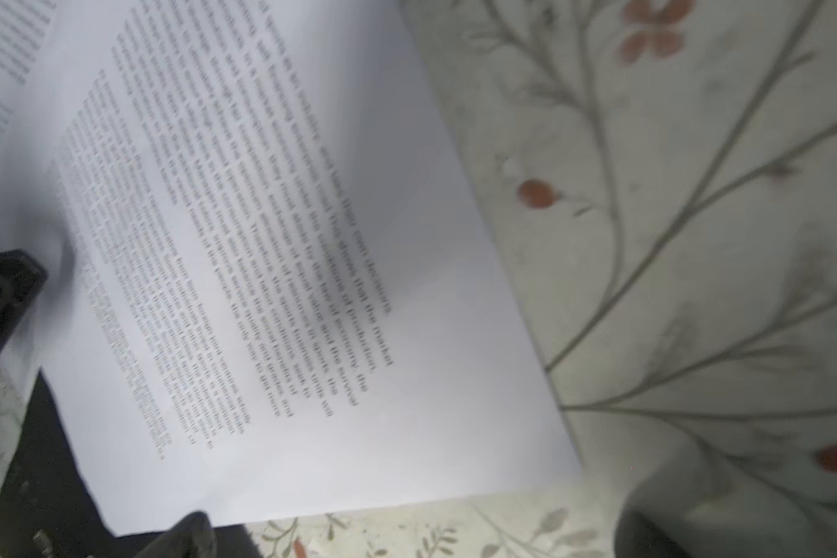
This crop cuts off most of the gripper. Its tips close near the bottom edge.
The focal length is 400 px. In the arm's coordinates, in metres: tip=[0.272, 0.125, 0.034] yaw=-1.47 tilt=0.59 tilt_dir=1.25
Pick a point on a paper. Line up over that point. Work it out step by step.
Paper: at (278, 343)
Spot straight below the gripper: (458, 475)
Error right in the image ≈ -0.069 m
Error up in the image ≈ 0.026 m
Image right, in the arm's axes = (cos(yaw), sin(yaw)) = (cos(-1.47), sin(-1.47)) = (0.101, -0.995)
Image up, in the arm's axes = (-sin(yaw), cos(yaw)) = (0.995, 0.101)
Move = error right × image right + error up × image up = -0.069 × (0.101, -0.995) + 0.026 × (0.995, 0.101) = (0.019, 0.071) m
Goal = tip + move = (0.272, 0.125) + (0.019, 0.071) = (0.291, 0.196) m
Distance to move = √(0.019² + 0.071²) = 0.073 m
Lined up before the move (within 0.02 m)? 0.073 ≥ 0.02, so no
